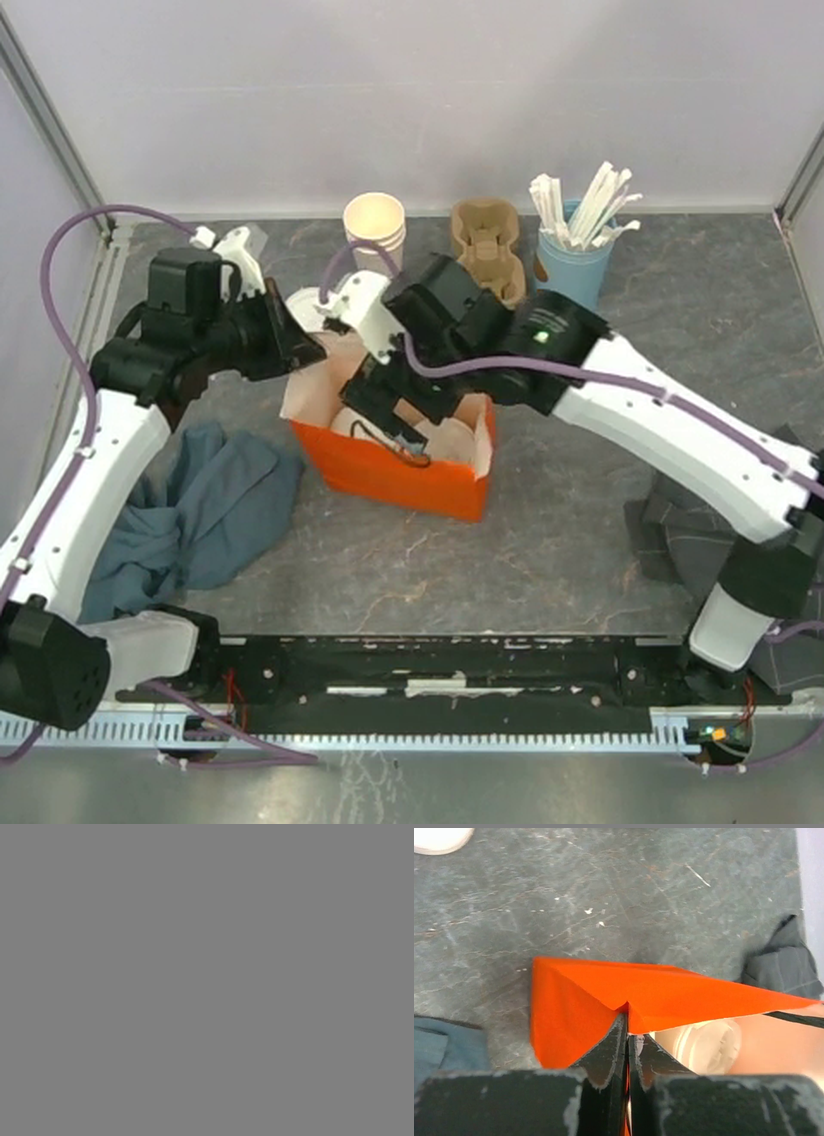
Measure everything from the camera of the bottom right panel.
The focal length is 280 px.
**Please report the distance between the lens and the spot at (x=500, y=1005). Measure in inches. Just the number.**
13.2

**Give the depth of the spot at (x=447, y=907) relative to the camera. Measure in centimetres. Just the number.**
30.5

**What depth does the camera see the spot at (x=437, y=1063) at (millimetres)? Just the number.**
293

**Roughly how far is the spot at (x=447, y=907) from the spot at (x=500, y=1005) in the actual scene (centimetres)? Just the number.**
12.1

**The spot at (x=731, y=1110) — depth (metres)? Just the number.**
0.030

